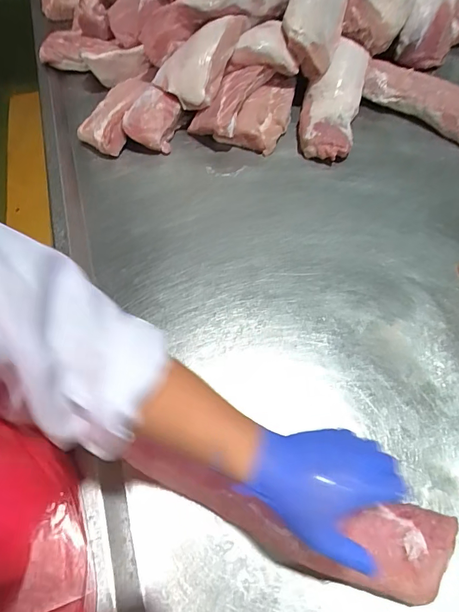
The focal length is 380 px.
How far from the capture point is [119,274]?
64.0 cm

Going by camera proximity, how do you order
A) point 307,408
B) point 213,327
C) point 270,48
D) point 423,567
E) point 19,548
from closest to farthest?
point 19,548
point 423,567
point 307,408
point 213,327
point 270,48

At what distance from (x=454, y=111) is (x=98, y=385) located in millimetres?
913

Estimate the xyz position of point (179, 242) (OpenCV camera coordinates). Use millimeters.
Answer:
(-88, -112, 662)

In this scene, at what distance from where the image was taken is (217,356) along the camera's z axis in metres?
0.556

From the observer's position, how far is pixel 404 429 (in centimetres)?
50.3

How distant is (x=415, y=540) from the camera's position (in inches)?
15.16

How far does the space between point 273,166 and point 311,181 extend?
90 mm

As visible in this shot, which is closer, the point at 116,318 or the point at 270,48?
the point at 116,318

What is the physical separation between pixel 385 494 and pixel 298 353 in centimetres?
24.8

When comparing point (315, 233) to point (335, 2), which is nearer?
point (315, 233)

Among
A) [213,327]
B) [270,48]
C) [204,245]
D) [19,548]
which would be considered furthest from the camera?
[270,48]

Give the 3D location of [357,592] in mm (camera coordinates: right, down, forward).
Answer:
(141, 315, 414)

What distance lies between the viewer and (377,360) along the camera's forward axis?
55.2 cm

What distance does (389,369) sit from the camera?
0.546 metres

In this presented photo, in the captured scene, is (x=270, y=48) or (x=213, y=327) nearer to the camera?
(x=213, y=327)

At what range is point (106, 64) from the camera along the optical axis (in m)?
0.846

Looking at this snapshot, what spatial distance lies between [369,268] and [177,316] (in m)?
0.333

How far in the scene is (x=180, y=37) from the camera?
0.821m

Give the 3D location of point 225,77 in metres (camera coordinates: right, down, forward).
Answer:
(-0.007, -0.476, 0.784)

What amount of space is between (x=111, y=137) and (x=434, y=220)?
0.640 metres

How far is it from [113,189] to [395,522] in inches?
28.17

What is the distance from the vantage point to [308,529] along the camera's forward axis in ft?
1.072
